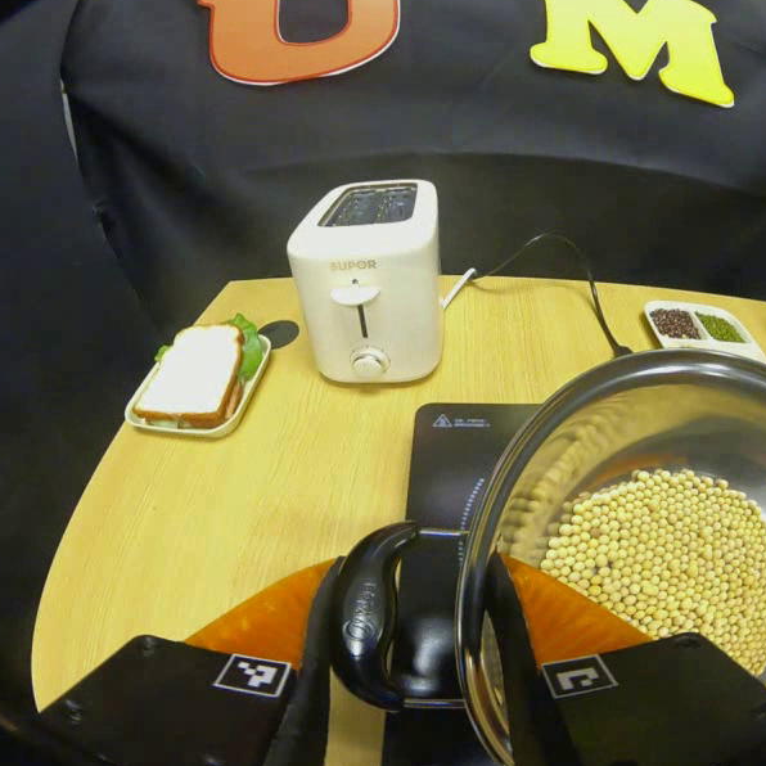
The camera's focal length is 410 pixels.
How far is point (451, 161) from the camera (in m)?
0.46
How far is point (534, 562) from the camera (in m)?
0.17
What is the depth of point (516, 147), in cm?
44.3
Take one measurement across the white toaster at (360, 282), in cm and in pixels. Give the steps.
Actual size: about 11.2 cm
Edges: (296, 285), (437, 279)
Size in pixels = sqrt((437 - 296)^2 + (285 - 279)^2) = 141 px
